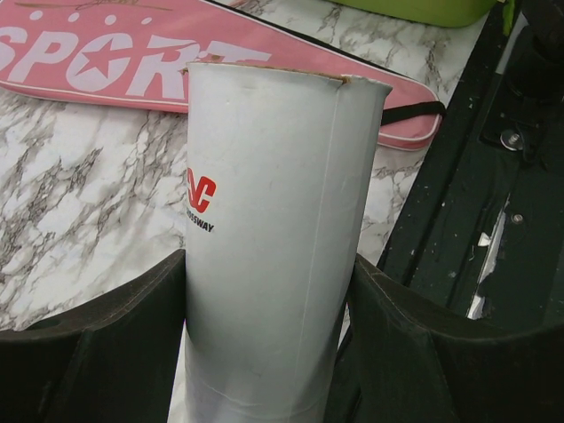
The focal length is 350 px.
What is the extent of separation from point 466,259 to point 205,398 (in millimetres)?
318

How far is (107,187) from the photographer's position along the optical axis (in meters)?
0.433

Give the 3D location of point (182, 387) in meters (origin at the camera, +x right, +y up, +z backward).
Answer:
(-0.097, -0.171, -0.334)

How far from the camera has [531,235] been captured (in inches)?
13.98

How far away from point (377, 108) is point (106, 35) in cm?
52.8

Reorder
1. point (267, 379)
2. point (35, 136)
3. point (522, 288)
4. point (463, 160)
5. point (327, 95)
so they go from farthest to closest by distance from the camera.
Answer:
point (35, 136)
point (463, 160)
point (522, 288)
point (267, 379)
point (327, 95)

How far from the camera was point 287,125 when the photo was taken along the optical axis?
0.291 ft

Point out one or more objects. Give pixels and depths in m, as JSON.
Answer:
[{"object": "tube", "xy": [274, 158], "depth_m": 0.092}]

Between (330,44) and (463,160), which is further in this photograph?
(330,44)

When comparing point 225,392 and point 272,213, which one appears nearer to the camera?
point 272,213

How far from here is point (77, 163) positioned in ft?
1.485

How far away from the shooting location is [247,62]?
441 millimetres

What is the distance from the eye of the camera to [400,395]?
79 millimetres

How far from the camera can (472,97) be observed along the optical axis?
43.6 cm

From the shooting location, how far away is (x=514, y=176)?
1.256ft

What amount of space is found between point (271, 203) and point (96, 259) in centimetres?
37.0

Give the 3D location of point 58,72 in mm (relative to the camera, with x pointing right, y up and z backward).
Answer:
(-308, 191, -479)

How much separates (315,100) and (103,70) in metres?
0.478
